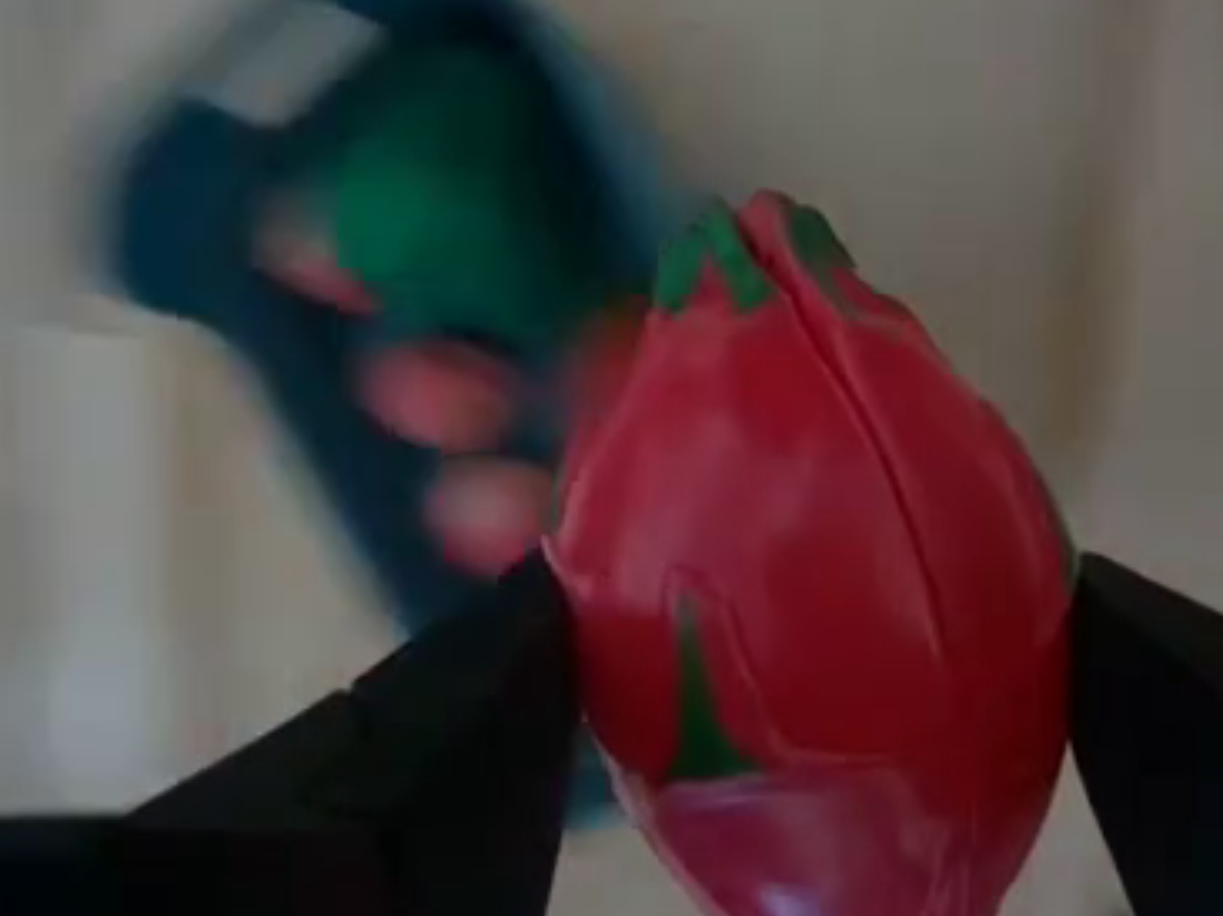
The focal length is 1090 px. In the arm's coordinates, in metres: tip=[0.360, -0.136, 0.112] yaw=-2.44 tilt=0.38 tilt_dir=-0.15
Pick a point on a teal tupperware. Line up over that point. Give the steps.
Teal tupperware: pixel (305, 342)
Spot straight below the gripper: (819, 613)
Gap right in the image ≈ -0.134 m
Gap up in the image ≈ 0.030 m
Image right, in the arm's axes = (cos(yaw), sin(yaw)) = (cos(-2.44), sin(-2.44)) = (-0.764, -0.645)
Image up, in the arm's axes = (-sin(yaw), cos(yaw)) = (0.645, -0.764)
Move = gap right * image right + gap up * image up = -0.134 * (-0.764, -0.645) + 0.030 * (0.645, -0.764) = (0.122, 0.064) m
Goal = tip + move = (0.360, -0.136) + (0.122, 0.064) = (0.482, -0.072) m
Length of the move = sqrt(0.122^2 + 0.064^2) = 0.138 m
Lined up before the move (within 0.02 m)? 0.138 >= 0.02, so no
